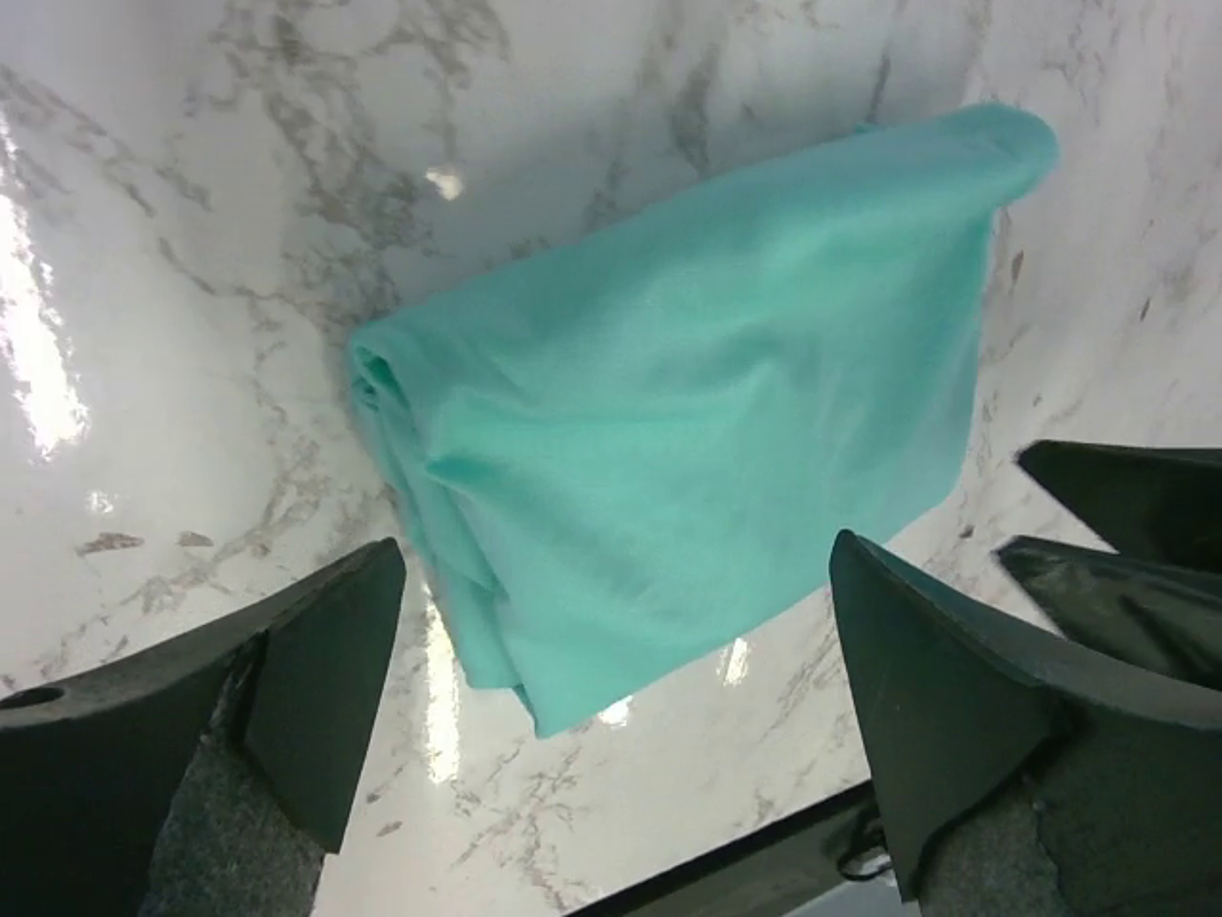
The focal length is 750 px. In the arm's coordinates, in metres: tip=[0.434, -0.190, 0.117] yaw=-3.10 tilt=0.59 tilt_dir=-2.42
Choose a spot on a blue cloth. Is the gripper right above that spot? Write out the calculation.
Blue cloth: at (631, 430)
Going straight down, the gripper lands at: (516, 441)
Offset right in the image ~ 0.036 m
Offset up in the image ~ -0.008 m
Image right, in the arm's axes = (cos(yaw), sin(yaw)) = (cos(-3.10), sin(-3.10)) = (-0.999, -0.042)
Image up, in the arm's axes = (-sin(yaw), cos(yaw)) = (0.042, -0.999)
Move = offset right * image right + offset up * image up = 0.036 * (-0.999, -0.042) + (-0.008) * (0.042, -0.999) = (-0.036, 0.006) m
Target = tip + move = (0.434, -0.190) + (-0.036, 0.006) = (0.398, -0.184) m
Length of the move = sqrt((-0.036)**2 + 0.006**2) = 0.036 m
Lined up (within 0.02 m)? 0.036 >= 0.02, so no
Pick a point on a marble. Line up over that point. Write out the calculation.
Marble: at (239, 176)
Going straight down, the gripper lands at: (516, 441)
Offset right in the image ~ -0.047 m
Offset up in the image ~ 0.062 m
Image right, in the arm's axes = (cos(yaw), sin(yaw)) = (cos(-3.10), sin(-3.10)) = (-0.999, -0.042)
Image up, in the arm's axes = (-sin(yaw), cos(yaw)) = (0.042, -0.999)
Move = offset right * image right + offset up * image up = -0.047 * (-0.999, -0.042) + 0.062 * (0.042, -0.999) = (0.050, -0.060) m
Target = tip + move = (0.434, -0.190) + (0.050, -0.060) = (0.484, -0.250) m
Length of the move = sqrt(0.050**2 + (-0.060)**2) = 0.078 m
Lined up before moving (within 0.02 m)? 0.078 >= 0.02, so no
